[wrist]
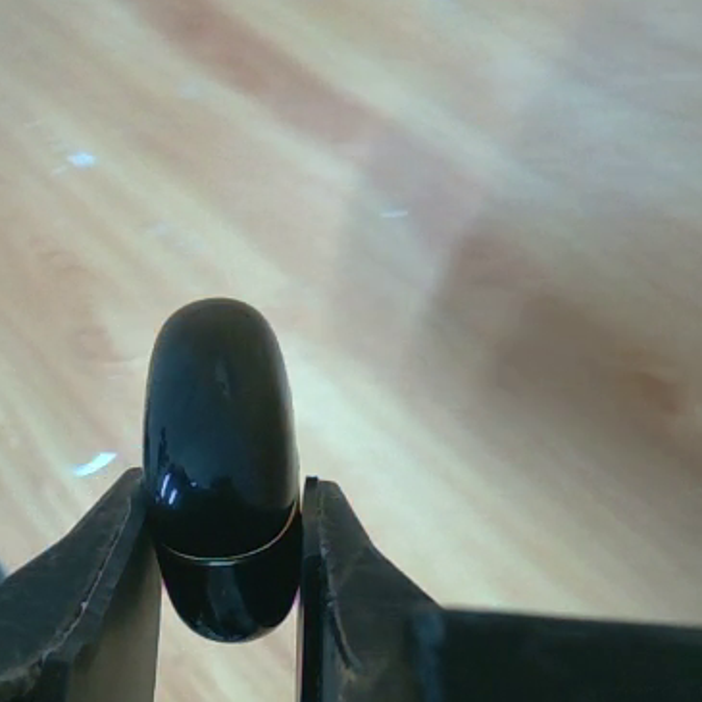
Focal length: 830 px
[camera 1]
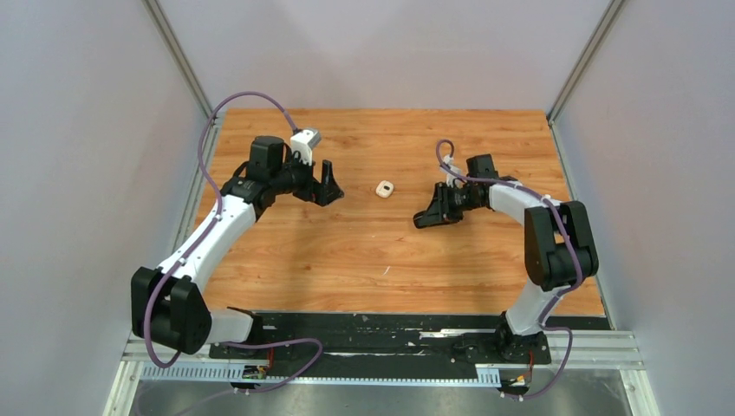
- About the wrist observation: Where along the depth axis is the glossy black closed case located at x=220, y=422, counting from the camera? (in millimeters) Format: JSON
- {"value_mm": 116}
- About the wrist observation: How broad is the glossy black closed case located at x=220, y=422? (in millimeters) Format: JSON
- {"value_mm": 22}
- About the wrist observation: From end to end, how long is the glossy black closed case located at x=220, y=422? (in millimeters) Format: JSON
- {"value_mm": 53}
